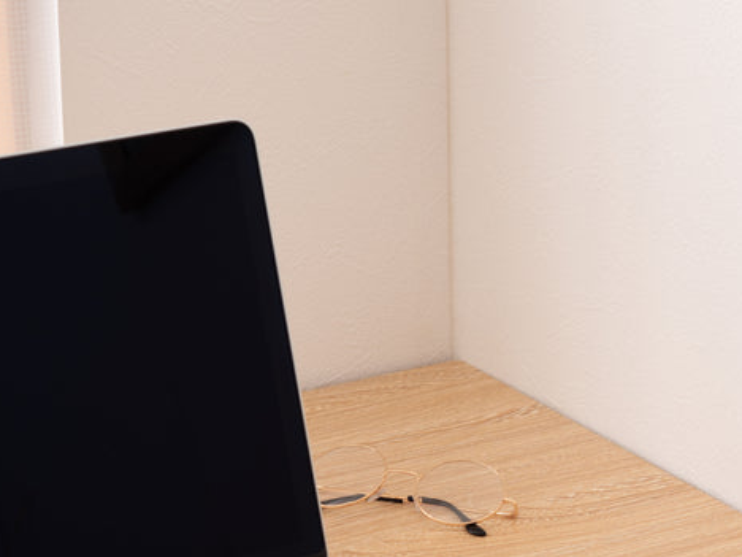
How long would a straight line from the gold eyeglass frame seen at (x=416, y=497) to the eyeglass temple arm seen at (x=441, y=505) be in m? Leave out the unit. 0.02
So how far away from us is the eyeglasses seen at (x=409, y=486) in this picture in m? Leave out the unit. 1.46
